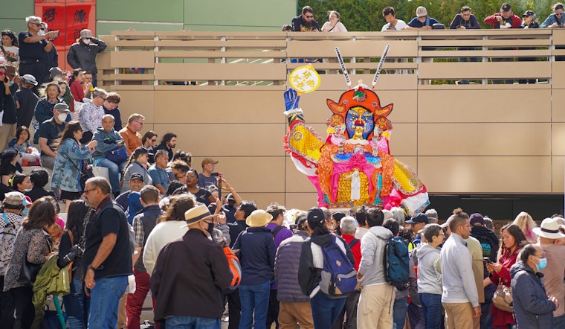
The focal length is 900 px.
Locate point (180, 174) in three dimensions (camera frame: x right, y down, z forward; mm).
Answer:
(-1372, 135, 12117)

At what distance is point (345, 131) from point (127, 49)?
23.9 ft

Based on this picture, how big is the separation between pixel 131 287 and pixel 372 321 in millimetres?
2554

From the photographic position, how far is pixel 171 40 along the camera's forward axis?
66.1ft

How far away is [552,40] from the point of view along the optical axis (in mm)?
19812

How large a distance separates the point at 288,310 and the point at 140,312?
1.64 meters

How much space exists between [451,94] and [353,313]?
10656 mm

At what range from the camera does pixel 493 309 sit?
939 cm

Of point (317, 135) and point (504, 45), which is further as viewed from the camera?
point (504, 45)

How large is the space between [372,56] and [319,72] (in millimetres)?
1224

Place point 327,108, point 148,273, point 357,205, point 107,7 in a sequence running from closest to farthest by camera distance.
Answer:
point 148,273, point 357,205, point 327,108, point 107,7

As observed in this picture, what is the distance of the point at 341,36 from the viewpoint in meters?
19.8

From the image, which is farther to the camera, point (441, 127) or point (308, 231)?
point (441, 127)

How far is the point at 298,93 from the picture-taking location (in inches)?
608

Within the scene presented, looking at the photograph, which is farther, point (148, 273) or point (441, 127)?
point (441, 127)

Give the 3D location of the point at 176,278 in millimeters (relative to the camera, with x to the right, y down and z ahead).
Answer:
(-827, 890, 7047)

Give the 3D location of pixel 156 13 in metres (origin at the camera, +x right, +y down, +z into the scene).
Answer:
(-3.47, -4.15, 24.88)

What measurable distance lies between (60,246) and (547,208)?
16.0m

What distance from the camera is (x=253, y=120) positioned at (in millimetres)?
19859

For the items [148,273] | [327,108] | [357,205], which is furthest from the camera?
[327,108]

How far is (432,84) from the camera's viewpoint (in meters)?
21.9

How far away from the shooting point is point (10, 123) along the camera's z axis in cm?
1491

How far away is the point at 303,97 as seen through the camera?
1972 centimetres
